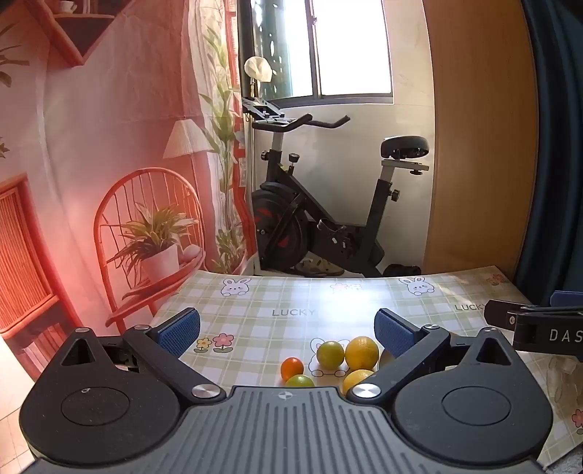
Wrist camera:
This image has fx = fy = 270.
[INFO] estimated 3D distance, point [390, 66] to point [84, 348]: 58.2 inches
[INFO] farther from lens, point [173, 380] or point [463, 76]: point [463, 76]
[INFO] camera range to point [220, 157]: 40.9 inches
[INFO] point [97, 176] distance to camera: 21.1 inches
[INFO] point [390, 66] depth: 41.7 inches
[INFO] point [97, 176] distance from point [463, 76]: 37.9 inches
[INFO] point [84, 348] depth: 3.0 inches
